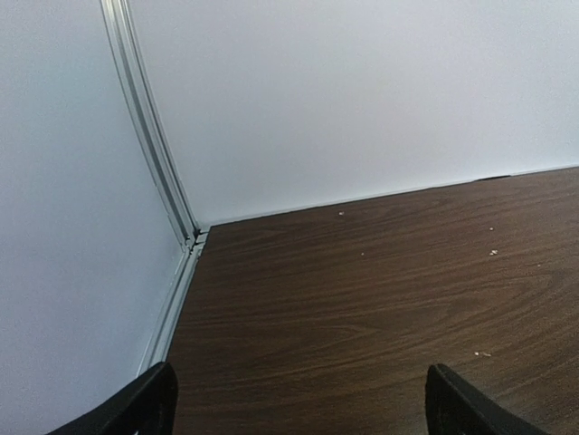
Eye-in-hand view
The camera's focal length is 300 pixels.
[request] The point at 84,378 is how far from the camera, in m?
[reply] Roughly 0.200 metres
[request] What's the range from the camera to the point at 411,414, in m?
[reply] Roughly 0.177 metres
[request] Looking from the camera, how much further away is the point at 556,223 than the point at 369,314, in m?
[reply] Roughly 0.041 metres
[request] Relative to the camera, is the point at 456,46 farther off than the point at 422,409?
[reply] Yep
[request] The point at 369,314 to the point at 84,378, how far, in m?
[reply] Roughly 0.267 metres
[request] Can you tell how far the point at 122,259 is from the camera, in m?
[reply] Roughly 0.310 metres
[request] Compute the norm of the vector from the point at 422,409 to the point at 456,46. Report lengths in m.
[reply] Roughly 0.467 metres
